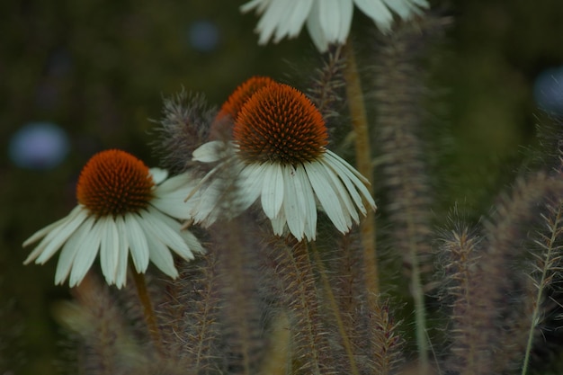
direct distance the drooping white petal at (293, 202)–the spot at (331, 69) (inches): 3.6
the green stem at (362, 167) depth (inches): 23.1
sensor-to-bristly seed head at (280, 127) distance (inches): 20.8
the spot at (405, 175) range from camera (inches): 22.3
